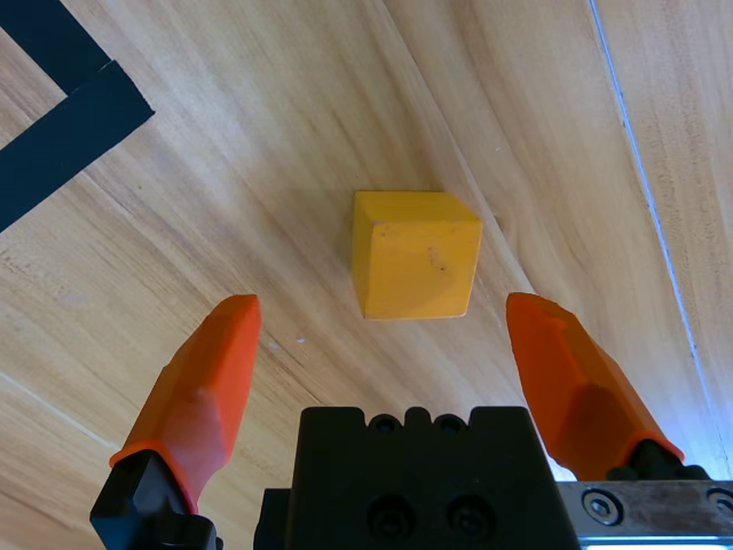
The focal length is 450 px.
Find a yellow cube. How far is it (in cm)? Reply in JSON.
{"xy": [416, 240], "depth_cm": 15.5}
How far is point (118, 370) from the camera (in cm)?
20.5
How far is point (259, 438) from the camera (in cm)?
23.8
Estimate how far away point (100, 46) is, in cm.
14.6
